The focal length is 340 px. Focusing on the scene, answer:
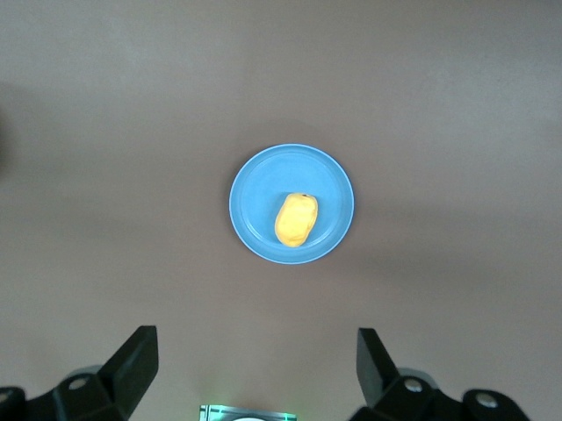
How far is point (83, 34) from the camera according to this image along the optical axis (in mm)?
496

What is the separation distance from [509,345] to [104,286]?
2.461ft

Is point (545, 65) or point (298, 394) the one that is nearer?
point (545, 65)

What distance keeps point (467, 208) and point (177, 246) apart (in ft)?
1.612

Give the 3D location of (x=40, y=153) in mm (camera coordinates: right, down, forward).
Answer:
(-392, -95, 544)

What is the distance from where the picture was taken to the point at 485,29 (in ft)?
1.601

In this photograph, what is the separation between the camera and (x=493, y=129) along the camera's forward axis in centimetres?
52.5

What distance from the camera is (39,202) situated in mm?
566

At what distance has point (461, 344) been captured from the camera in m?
0.626

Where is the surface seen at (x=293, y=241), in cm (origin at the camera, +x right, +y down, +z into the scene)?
(1.7, 4.7, 53.9)

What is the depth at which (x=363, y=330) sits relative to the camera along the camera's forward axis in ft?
0.470

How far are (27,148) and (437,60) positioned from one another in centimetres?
65.4

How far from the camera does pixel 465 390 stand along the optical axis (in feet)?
2.139

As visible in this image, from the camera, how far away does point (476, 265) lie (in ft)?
1.916

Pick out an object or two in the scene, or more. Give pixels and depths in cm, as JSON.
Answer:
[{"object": "potato", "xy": [297, 219], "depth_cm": 51.8}, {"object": "plate", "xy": [254, 189], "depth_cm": 54.9}]

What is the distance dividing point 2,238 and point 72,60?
1.089ft

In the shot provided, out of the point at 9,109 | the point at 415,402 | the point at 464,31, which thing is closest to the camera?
the point at 415,402

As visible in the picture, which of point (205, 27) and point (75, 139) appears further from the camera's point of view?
point (75, 139)
